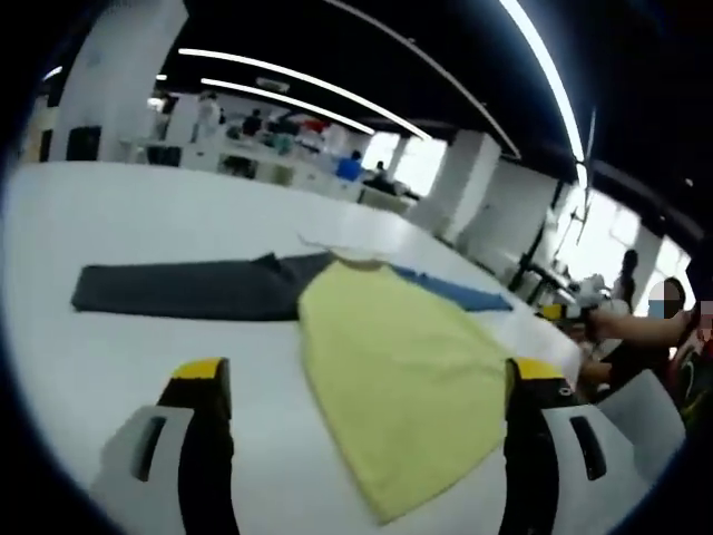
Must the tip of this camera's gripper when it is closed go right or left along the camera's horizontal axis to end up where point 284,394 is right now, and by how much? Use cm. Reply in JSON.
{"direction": "left", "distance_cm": 6.8}

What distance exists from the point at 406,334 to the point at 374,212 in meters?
0.931

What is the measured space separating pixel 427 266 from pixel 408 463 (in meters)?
0.555

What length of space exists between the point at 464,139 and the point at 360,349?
4.775 m

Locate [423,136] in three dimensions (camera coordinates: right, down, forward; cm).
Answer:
(144.2, -310.8, 517.7)

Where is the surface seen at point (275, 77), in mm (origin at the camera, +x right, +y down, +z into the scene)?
(-2094, -4279, 3959)

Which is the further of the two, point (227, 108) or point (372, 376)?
point (227, 108)

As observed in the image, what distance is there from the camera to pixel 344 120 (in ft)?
18.767

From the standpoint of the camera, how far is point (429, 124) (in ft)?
15.015

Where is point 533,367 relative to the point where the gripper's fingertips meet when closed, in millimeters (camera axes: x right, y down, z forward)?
(81, -1, -42)

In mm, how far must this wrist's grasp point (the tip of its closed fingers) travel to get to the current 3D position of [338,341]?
137

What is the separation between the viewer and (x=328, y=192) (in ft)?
7.825

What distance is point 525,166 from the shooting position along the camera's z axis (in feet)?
12.755

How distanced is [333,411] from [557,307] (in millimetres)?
492

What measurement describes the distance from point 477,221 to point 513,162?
1628 mm

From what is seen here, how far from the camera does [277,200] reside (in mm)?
731

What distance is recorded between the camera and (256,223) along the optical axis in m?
0.490

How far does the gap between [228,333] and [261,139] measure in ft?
19.034

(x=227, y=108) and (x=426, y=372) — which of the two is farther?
(x=227, y=108)

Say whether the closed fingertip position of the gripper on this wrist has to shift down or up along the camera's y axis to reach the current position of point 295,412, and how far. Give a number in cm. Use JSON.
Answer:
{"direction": "down", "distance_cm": 7.4}

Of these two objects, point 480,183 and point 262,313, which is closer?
point 262,313

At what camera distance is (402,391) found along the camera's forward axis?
218mm

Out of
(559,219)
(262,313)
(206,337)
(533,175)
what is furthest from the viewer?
(533,175)

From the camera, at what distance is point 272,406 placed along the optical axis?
0.157 m

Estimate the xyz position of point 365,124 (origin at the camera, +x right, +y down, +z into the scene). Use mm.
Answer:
(4, -3871, 5879)

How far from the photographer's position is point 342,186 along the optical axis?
2.434 m

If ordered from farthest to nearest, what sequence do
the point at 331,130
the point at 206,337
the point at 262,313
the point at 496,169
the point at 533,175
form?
the point at 331,130, the point at 496,169, the point at 533,175, the point at 262,313, the point at 206,337
